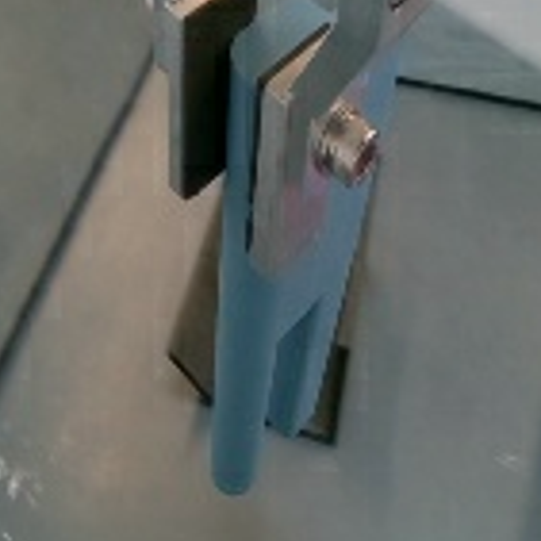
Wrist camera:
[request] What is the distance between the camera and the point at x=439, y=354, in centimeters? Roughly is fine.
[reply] 41
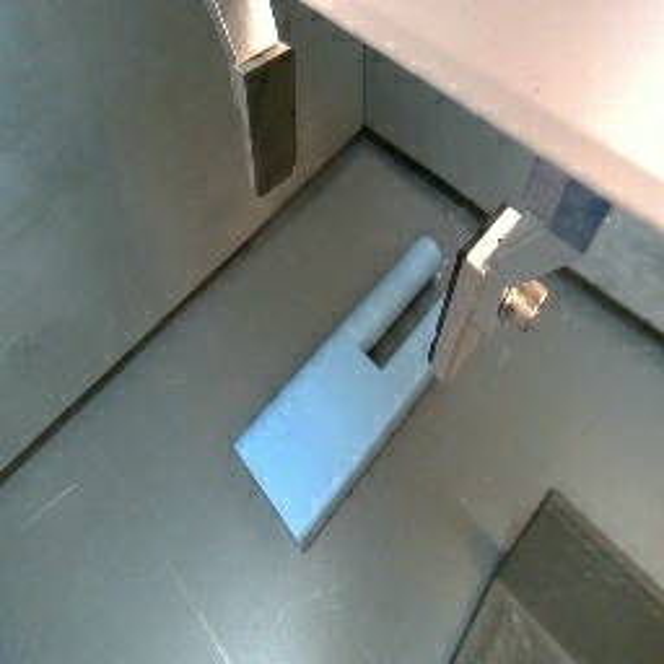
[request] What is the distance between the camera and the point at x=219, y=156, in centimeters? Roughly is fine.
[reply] 26
